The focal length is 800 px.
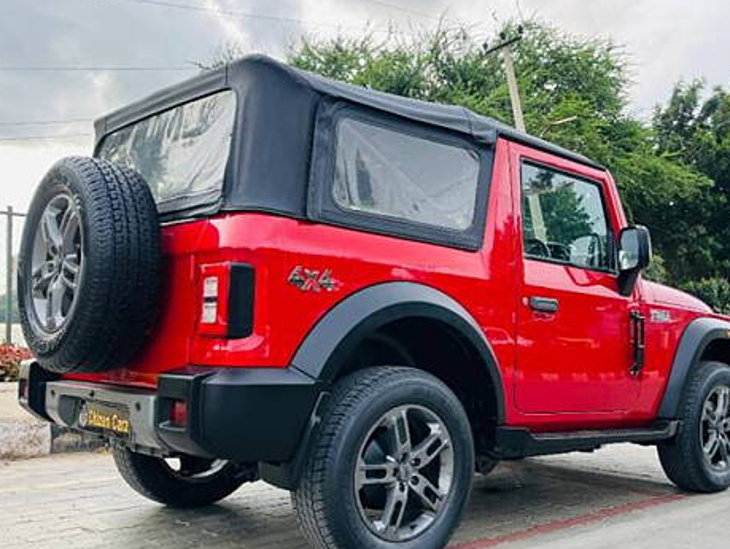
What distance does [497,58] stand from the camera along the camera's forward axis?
71.2 feet

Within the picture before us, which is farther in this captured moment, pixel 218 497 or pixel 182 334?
pixel 218 497

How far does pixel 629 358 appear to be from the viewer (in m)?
4.75

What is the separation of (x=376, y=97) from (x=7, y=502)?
10.9 ft

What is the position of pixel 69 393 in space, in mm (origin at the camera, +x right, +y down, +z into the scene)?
(-1362, 551, 3713)

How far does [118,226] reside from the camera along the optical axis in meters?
3.20

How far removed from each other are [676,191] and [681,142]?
4.43 meters

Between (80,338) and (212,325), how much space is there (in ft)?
1.86

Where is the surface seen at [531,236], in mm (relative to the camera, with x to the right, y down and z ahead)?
(903, -206, 4294)

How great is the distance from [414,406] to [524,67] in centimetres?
2046

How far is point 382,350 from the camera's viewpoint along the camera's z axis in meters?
3.88

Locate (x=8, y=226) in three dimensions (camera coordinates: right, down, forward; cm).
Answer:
(-417, -55, 957)

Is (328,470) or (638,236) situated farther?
(638,236)

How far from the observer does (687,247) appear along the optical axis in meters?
24.3

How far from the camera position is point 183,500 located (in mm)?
4627

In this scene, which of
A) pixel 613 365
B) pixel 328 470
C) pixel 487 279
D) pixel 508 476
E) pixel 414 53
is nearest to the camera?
pixel 328 470

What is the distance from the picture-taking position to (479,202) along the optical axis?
13.2ft

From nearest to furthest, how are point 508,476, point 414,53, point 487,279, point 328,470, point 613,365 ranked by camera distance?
point 328,470
point 487,279
point 613,365
point 508,476
point 414,53

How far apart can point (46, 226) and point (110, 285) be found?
0.64 meters

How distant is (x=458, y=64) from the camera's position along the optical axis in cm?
2090

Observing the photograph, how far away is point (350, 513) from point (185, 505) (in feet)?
5.90

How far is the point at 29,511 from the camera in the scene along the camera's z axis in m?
4.62
